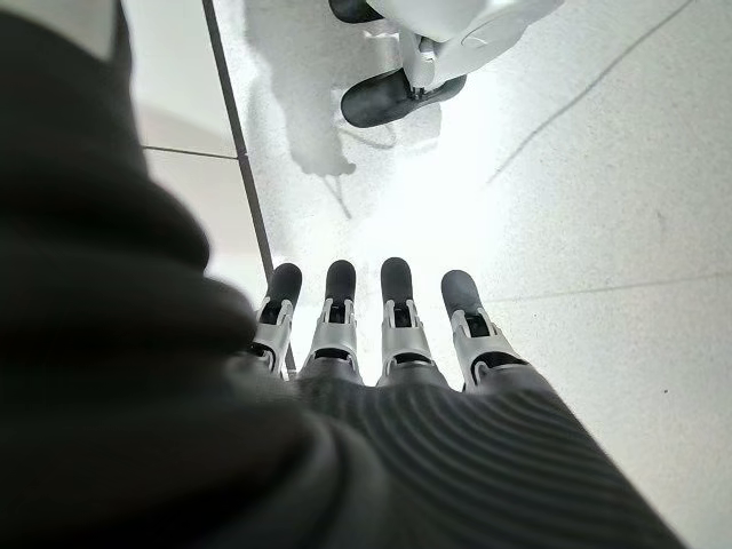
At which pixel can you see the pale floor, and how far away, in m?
(594, 207), 0.488 m

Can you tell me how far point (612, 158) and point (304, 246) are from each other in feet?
1.50

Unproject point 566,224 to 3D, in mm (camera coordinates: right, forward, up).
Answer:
(336, 499, 77)

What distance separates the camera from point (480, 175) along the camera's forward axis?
0.50 metres

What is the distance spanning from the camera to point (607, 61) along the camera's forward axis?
44.5 centimetres

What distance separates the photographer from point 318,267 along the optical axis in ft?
1.82

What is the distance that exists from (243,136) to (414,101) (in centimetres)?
25.3

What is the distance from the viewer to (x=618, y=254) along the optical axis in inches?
19.61

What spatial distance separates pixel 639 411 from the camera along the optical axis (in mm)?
546

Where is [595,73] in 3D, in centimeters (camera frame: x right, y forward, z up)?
(34.4, 45.0, 27.2)

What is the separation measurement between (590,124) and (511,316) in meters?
0.29

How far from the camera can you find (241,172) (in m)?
0.48

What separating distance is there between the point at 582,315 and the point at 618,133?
264 millimetres

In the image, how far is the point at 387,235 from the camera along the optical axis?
1.751 feet

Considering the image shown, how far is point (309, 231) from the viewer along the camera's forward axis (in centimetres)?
54.3
